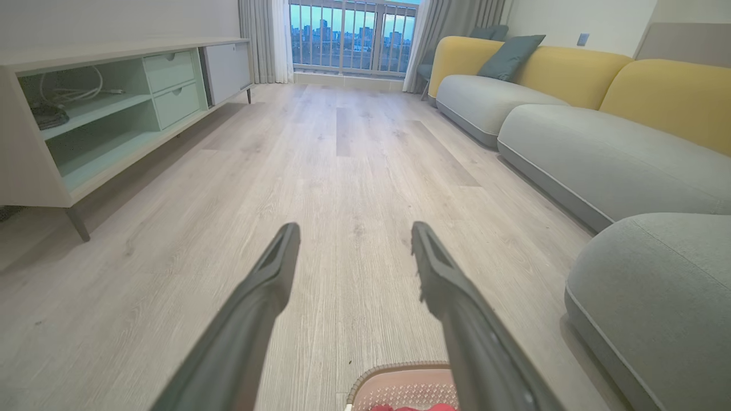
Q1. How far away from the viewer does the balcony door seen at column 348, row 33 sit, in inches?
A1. Roughly 140.6 in.

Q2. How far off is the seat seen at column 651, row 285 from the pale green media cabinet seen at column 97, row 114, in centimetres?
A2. Estimated: 142.7 cm.

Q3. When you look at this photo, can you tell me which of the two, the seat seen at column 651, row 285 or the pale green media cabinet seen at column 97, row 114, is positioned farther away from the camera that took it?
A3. I'd go with the pale green media cabinet.

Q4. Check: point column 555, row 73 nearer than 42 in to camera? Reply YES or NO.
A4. NO.

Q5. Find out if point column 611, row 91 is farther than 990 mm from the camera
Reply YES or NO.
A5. YES.

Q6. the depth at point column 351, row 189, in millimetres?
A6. Maybe 1259 mm.

